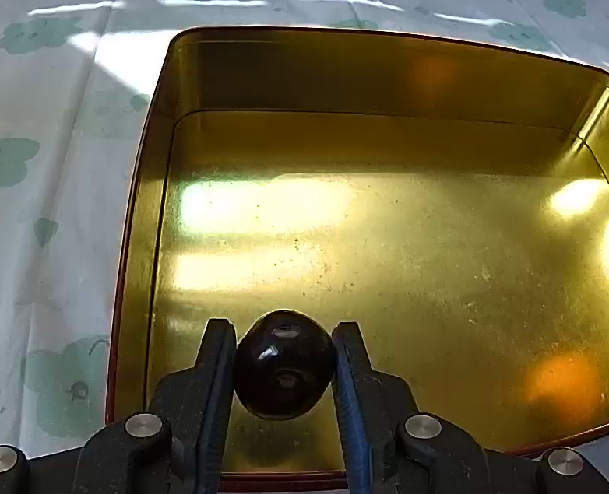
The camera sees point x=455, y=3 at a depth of 33.9 cm.
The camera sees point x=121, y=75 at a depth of 24.0 cm.
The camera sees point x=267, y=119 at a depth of 22.6 cm.
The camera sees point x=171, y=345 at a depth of 15.9 cm.
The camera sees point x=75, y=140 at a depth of 20.9 cm.
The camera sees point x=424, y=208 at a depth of 20.7 cm.
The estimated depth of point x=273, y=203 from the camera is 19.9 cm.
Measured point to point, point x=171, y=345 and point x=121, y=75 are 16.3 cm apart.
